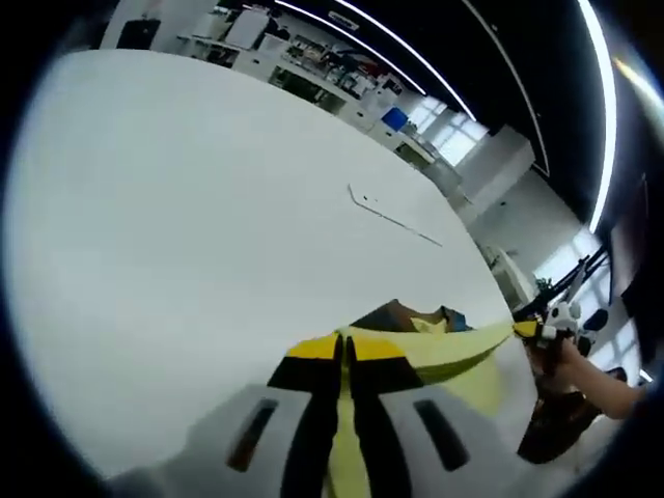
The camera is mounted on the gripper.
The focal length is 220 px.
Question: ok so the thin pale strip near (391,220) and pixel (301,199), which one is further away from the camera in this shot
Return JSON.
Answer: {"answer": "thin pale strip near (391,220)"}

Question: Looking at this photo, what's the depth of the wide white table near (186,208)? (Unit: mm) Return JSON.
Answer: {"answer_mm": 165}

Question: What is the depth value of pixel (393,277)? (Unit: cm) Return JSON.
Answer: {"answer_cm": 29.4}

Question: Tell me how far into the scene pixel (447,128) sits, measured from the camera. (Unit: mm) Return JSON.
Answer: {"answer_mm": 5076}

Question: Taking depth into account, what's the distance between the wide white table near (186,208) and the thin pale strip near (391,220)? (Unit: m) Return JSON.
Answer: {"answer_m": 0.346}

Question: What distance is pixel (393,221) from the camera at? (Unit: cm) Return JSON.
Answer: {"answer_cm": 41.6}

